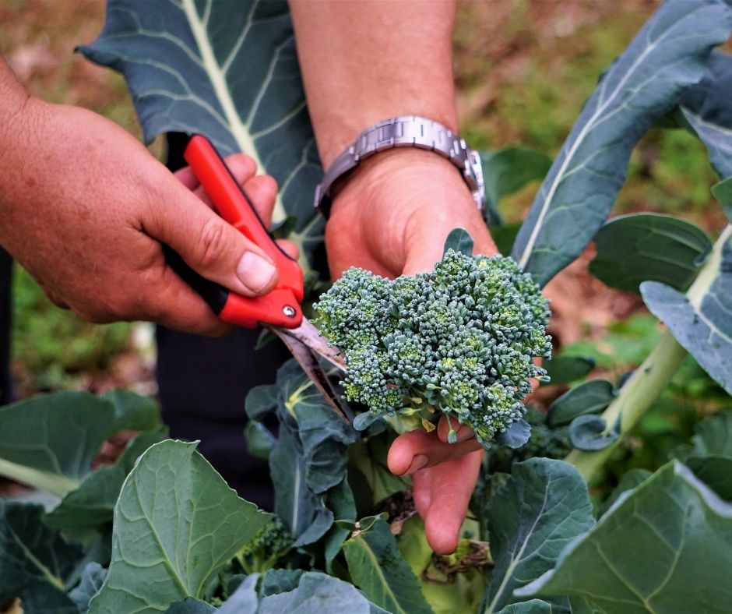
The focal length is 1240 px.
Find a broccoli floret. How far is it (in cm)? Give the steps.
Pixel: (440, 340)
Opposite edges: (321, 331), (550, 350)
Apparent size = √((550 − 321)² + (350 − 331)²) = 230 px
Real size ≈ 10.7 cm
Distance from the camera = focal length × real size ÷ apparent size = 1240 × 10.7 ÷ 230 = 57.7 cm
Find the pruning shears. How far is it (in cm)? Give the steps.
Pixel: (272, 302)
Opposite edges: (188, 141), (347, 419)
Apparent size = √((347 − 188)² + (419 − 141)²) = 320 px
Real size ≈ 17.9 cm
Distance from the camera = focal length × real size ÷ apparent size = 1240 × 17.9 ÷ 320 = 69.4 cm
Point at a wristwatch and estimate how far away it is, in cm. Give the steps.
Pixel: (406, 139)
Opposite edges: (334, 160), (476, 151)
Apparent size = √((476 − 334)² + (160 − 151)²) = 142 px
Real size ≈ 8.3 cm
Distance from the camera = focal length × real size ÷ apparent size = 1240 × 8.3 ÷ 142 = 72.5 cm
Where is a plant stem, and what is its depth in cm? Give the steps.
Pixel: (651, 369)
Opposite edges: (585, 479), (730, 224)
Apparent size = √((730 − 585)² + (479 − 224)²) = 293 px
Real size ≈ 16.8 cm
Distance from the camera = focal length × real size ÷ apparent size = 1240 × 16.8 ÷ 293 = 71.1 cm
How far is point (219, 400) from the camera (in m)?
0.92
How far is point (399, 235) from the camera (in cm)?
67.3
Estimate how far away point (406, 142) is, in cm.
71.3
